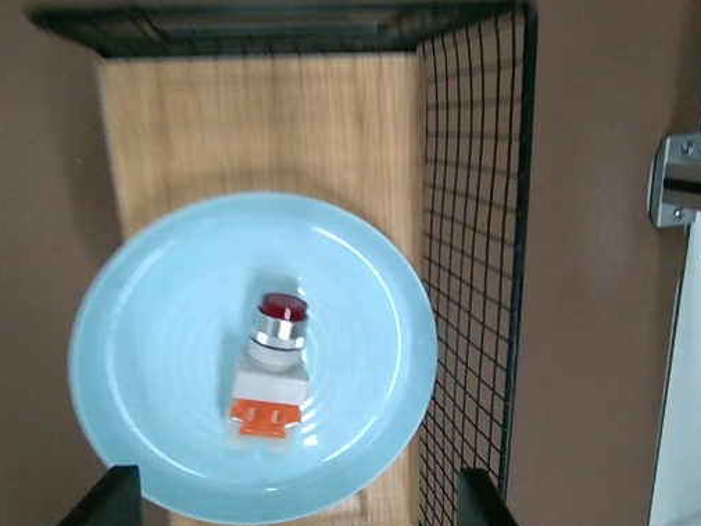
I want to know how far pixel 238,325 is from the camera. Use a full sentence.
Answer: The camera is separated from pixel 238,325 by 0.276m.
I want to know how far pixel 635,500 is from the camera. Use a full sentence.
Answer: The camera is separated from pixel 635,500 by 0.590m.
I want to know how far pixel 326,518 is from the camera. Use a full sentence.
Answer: The camera is separated from pixel 326,518 by 0.326m.
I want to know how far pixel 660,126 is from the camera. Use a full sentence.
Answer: The camera is separated from pixel 660,126 by 0.482m.
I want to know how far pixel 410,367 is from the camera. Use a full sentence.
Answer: The camera is separated from pixel 410,367 by 0.296m.
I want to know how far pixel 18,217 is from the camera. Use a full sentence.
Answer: The camera is separated from pixel 18,217 by 0.387m.
